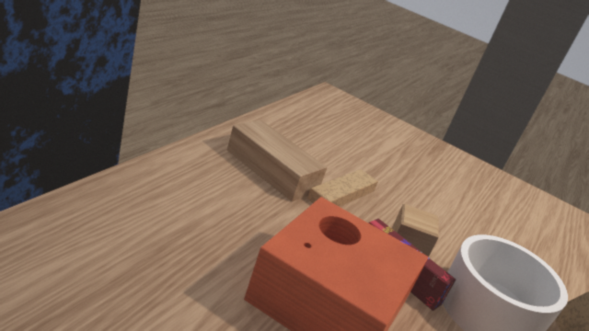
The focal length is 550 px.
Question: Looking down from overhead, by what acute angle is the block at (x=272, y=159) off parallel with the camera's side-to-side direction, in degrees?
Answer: 44°

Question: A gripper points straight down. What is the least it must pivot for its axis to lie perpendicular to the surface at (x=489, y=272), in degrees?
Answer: 86°

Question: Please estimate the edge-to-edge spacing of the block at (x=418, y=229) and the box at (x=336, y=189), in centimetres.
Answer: 4.1 centimeters

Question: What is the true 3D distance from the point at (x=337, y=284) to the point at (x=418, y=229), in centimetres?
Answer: 12.0 centimeters

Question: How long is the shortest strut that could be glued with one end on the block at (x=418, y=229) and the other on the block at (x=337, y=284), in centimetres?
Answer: 4.3 centimeters

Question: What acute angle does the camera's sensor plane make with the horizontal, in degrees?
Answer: 61°

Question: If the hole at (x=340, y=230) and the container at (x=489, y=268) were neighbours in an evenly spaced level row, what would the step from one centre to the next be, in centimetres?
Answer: 12.4 centimeters

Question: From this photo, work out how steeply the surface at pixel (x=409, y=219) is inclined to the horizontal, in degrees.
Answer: 1°

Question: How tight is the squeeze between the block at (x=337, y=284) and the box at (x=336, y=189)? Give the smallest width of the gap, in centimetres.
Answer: 4.7 centimeters

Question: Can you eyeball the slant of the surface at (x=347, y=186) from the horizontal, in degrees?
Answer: 0°

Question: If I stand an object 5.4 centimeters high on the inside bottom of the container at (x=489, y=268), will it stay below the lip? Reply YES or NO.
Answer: NO

